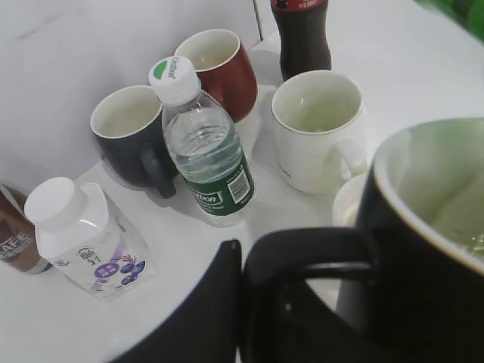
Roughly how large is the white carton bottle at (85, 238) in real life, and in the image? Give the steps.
Physical size ~ 12.6 cm
Edges: (39, 184), (130, 291)
Apparent size = sqrt((130 - 39)**2 + (291 - 184)**2) = 140 px
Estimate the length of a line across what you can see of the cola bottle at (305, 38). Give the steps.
Physical size ~ 5.2 cm
Edges: (281, 40), (326, 37)
Apparent size = sqrt((326 - 281)**2 + (40 - 37)**2) = 45 px
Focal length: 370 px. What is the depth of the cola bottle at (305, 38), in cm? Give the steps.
Depth = focal length * physical size / apparent size = 370 * 5.2 / 45 = 42.8 cm
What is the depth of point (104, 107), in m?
0.396
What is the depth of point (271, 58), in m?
0.520
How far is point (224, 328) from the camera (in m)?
0.072
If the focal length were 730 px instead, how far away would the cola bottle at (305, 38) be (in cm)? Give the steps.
Depth = focal length * physical size / apparent size = 730 * 5.2 / 45 = 84.4 cm
